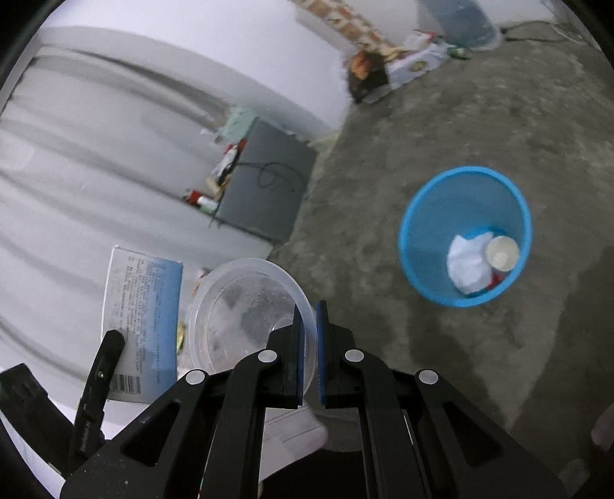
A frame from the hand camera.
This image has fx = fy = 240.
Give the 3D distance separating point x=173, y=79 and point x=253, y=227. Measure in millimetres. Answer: 1058
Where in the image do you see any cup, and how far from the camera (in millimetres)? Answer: x=502, y=253, 349 mm
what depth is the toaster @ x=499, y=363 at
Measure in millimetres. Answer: Not found.
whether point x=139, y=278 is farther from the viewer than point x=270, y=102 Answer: No.
